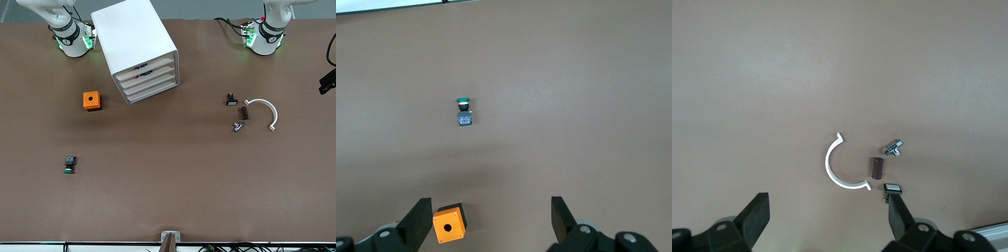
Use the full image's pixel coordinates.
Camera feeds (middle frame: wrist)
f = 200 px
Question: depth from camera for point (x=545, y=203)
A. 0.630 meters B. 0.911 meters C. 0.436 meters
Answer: A.

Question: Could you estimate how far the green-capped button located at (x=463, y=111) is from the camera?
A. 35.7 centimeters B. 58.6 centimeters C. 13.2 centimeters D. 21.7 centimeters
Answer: B.

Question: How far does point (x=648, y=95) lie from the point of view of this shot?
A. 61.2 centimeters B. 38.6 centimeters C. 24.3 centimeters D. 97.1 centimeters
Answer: A.

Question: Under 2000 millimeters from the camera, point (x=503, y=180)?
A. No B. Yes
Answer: B.

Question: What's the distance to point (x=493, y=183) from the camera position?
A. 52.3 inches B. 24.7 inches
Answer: B.

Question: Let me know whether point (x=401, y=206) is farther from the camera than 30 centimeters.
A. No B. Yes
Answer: B.

